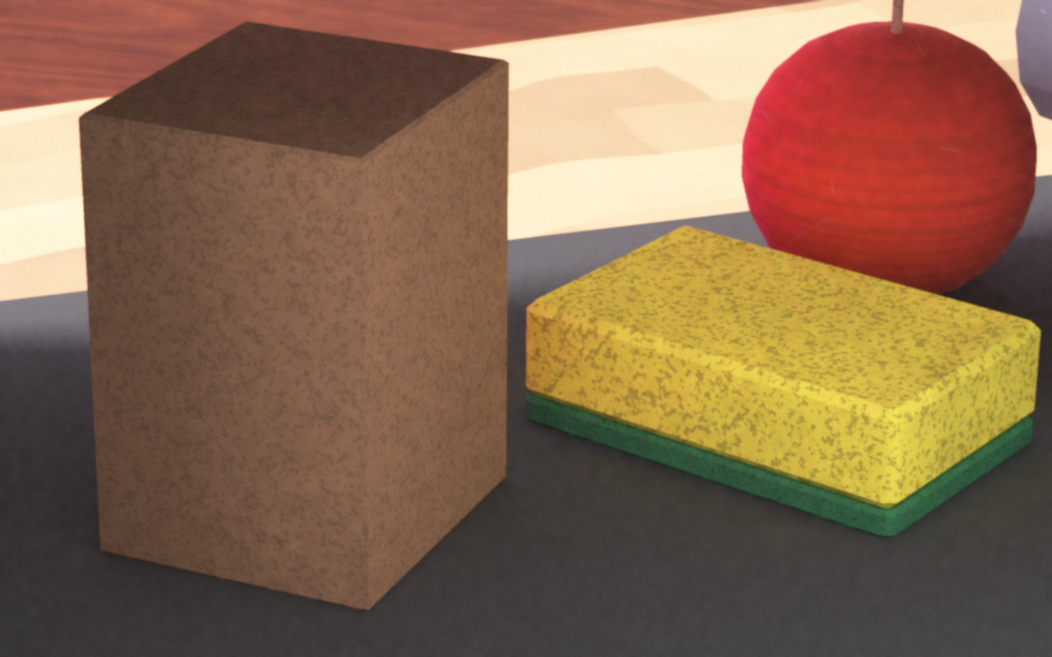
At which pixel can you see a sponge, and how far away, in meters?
(783, 377), 0.593 meters

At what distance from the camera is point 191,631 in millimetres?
553

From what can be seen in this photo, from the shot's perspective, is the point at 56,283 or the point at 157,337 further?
the point at 56,283

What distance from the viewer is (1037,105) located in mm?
1023

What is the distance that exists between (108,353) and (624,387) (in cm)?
11.2

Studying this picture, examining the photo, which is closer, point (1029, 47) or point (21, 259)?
point (1029, 47)

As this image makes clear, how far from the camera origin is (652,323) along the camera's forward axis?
24.25 inches

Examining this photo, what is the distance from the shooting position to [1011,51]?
1.425 meters

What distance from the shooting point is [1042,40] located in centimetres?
99.8

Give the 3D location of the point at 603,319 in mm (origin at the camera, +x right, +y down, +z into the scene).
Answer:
(16, -2, 618)

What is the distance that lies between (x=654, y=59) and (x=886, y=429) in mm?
842

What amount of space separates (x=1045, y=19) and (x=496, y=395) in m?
0.450

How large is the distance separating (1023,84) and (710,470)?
0.441 meters

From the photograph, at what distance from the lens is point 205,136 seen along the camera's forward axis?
1.758 feet

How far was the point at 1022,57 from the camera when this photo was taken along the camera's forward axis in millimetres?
1009

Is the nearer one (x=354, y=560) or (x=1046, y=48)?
(x=354, y=560)

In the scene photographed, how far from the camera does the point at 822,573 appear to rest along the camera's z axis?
0.576 metres

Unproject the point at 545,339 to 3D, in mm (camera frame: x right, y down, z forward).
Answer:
(4, 2, 626)
